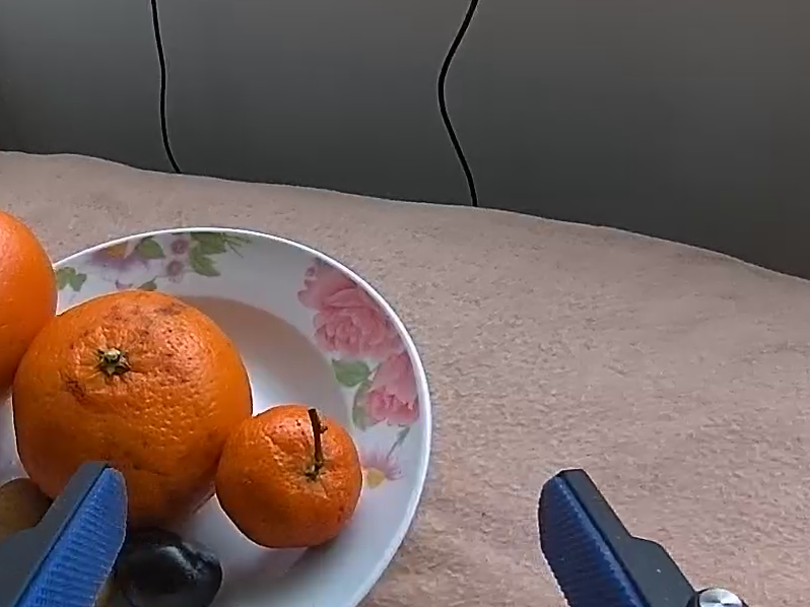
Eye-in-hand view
Operator: How wide should I open the fingers to get around the stemmed mandarin?
Robot: 3.7 cm
Operator: how far the stemmed mandarin near [289, 475] from the dark plum near [167, 577]
Robot: 4.3 cm
Operator: What's the camera depth reading for the dark plum?
Robot: 14.6 cm
